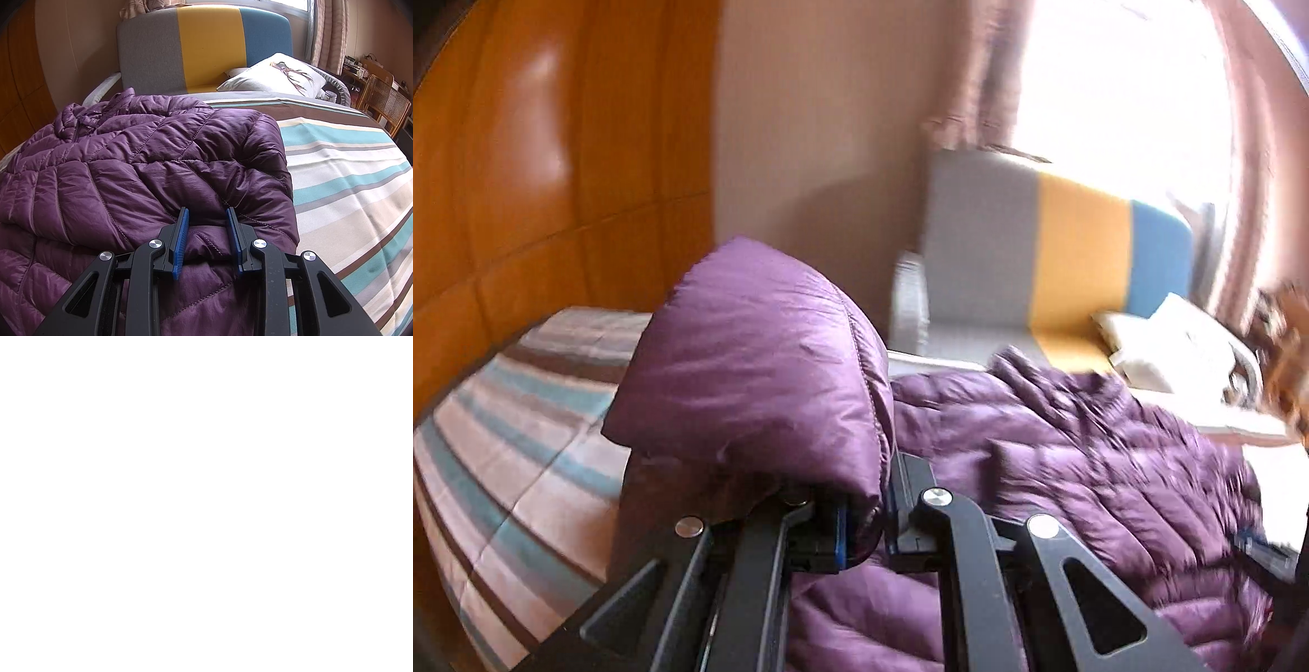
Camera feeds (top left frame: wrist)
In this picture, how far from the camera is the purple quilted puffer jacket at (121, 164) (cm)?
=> The camera is 13.7 cm from the purple quilted puffer jacket at (121, 164).
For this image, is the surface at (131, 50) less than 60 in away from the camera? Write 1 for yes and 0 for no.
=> 1
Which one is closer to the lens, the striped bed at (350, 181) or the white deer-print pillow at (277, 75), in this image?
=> The striped bed, by the look of it.
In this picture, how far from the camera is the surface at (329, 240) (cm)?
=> 11.1 cm, roughly.
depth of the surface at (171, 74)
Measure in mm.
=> That's 838 mm.
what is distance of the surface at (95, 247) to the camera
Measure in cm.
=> It's 9.5 cm away.
